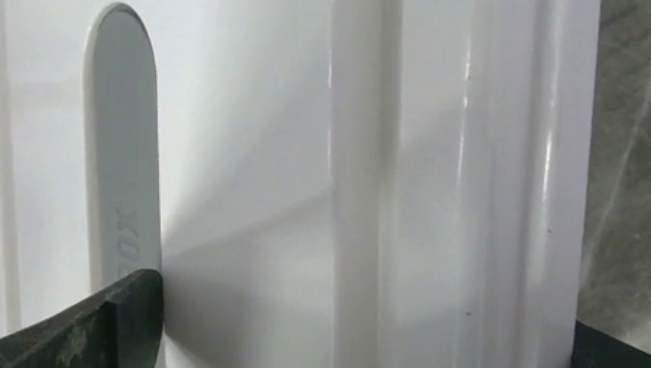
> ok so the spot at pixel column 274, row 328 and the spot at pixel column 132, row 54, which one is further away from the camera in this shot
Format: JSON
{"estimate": "spot at pixel column 132, row 54"}
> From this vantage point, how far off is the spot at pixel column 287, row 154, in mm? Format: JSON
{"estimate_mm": 124}
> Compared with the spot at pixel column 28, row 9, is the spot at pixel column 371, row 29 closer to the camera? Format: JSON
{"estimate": true}
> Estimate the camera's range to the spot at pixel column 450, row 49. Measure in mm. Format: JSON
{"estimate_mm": 104}
